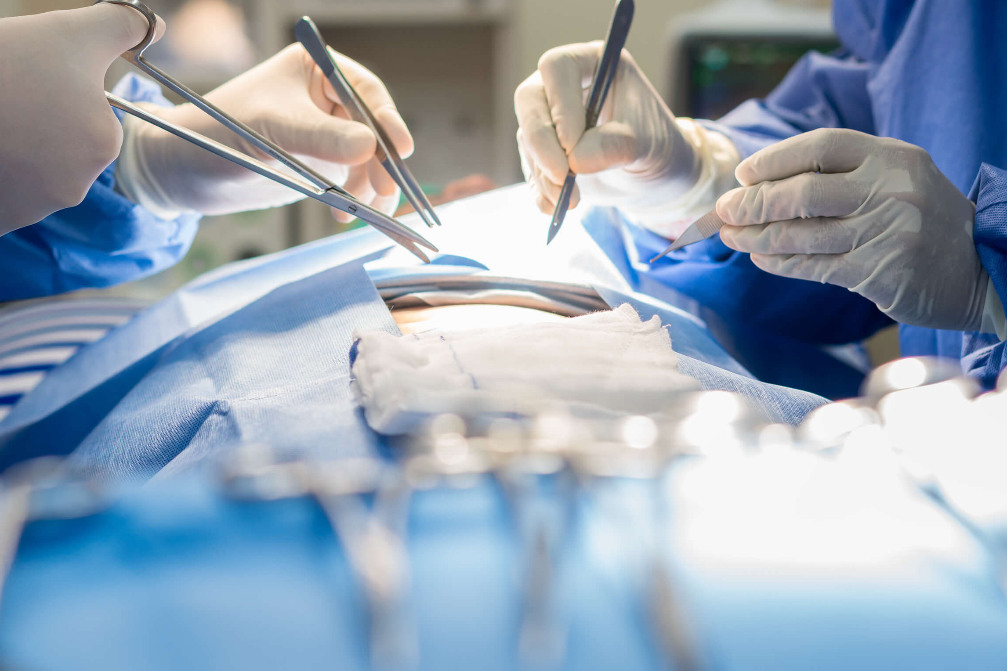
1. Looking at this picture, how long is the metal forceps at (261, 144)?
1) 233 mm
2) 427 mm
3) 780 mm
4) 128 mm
1)
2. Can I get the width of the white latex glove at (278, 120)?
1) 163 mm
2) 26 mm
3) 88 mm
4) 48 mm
3)
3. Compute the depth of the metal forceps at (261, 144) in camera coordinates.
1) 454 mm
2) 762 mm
2)
